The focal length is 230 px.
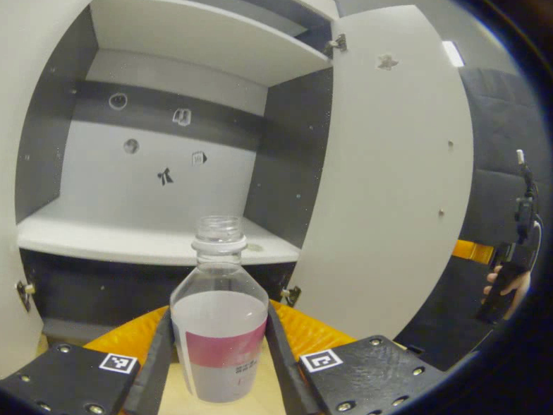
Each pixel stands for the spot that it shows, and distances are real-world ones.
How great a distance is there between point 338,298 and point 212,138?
1.635 feet

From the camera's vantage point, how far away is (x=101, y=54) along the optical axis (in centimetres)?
29.9

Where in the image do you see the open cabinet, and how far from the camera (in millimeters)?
(154, 245), 293 millimeters

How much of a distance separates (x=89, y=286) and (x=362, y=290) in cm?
52.3

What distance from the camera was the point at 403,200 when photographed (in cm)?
27.9

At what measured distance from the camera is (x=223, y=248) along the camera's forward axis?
115mm

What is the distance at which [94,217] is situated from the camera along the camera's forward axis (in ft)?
1.035

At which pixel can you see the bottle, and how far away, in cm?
[219,330], 10.4 cm

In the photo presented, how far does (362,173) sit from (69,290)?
61.0cm

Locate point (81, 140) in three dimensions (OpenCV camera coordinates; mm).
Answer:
(-431, -174, 347)

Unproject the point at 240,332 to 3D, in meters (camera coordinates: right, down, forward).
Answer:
(-0.014, 0.080, 0.108)

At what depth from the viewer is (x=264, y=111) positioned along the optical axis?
1.981ft

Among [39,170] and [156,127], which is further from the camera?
[156,127]

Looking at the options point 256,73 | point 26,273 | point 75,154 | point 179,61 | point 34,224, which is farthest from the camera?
point 256,73

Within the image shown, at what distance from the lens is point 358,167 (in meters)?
0.344

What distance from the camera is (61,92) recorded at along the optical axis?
20.5cm

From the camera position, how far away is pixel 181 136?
49.1 cm

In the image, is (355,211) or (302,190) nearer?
(355,211)

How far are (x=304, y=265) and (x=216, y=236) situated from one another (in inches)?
12.16
